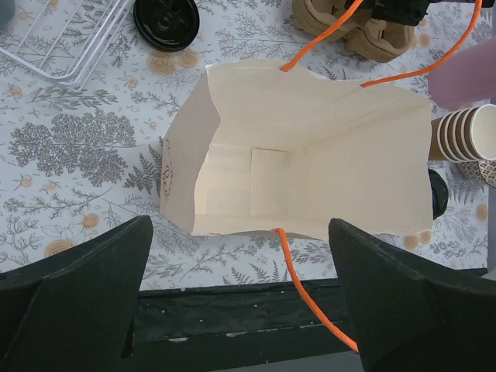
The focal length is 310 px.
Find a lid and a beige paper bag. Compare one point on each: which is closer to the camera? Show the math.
Lid: at (167, 23), depth ≈ 43.2 cm
Beige paper bag: at (297, 149), depth ≈ 48.1 cm
Compare the depths: 43.2 < 48.1
Closer: lid
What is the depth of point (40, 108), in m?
0.397
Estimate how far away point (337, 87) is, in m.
0.249
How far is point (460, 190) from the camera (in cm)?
65.0
